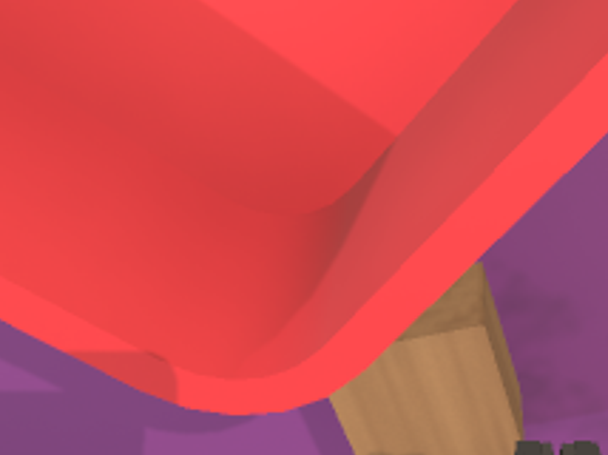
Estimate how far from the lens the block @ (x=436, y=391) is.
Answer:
Around 16.9 cm.
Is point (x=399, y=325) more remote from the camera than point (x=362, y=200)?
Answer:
No.
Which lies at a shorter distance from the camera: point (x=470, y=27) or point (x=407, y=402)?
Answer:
Point (x=470, y=27).
